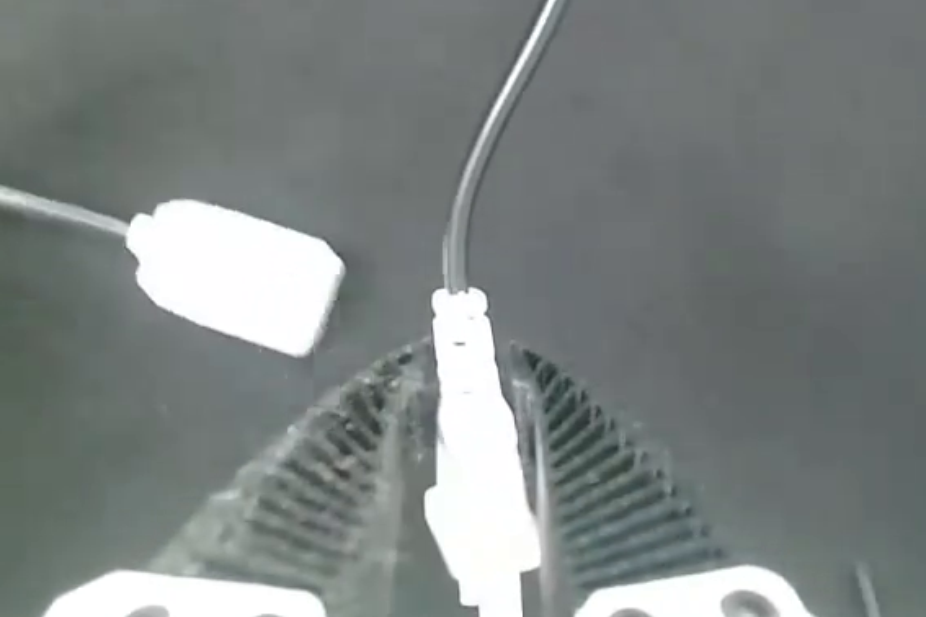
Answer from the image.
Prompt: how wide the white rectangular plastic block is, in cm? Round it. Spell it out.
Response: Four centimetres.

Prompt: Along its longest axis, how long is the white rectangular plastic block, in cm? Round it. Spell it out.
Response: Six centimetres.

Prompt: The white rectangular plastic block at (237, 275) is how far from the slim white plastic plug at (474, 487), in cm? Round it. Spell it out.
Response: Thirteen centimetres.

Prompt: Give the depth of the white rectangular plastic block relative to the camera. I need it in cm. Round it. Spell it out.
Response: Twenty-two centimetres.

Prompt: Looking at this photo, what's the depth of the slim white plastic plug, in cm? Round it. Spell it out.
Response: Twelve centimetres.

